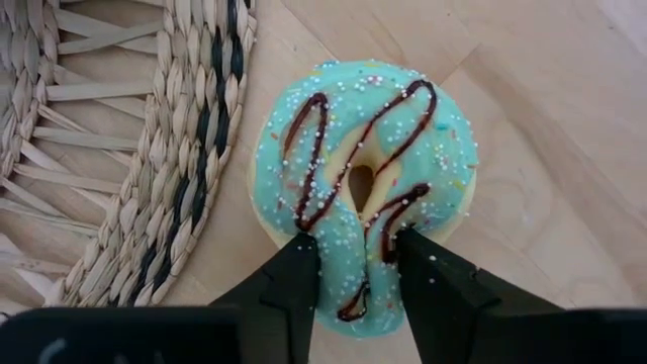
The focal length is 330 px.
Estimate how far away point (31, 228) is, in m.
0.102
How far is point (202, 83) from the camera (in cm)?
11.2
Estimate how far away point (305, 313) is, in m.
0.077
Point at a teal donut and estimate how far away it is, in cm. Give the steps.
Pixel: (369, 101)
Endpoints: (260, 138), (432, 231)
Size in the image = √((432 - 260)² + (231 - 138)²) = 196 px
Physical size ≈ 5.8 cm
Depth = focal length · physical size / size in the image = 330 · 5.8 / 196 = 9.8 cm
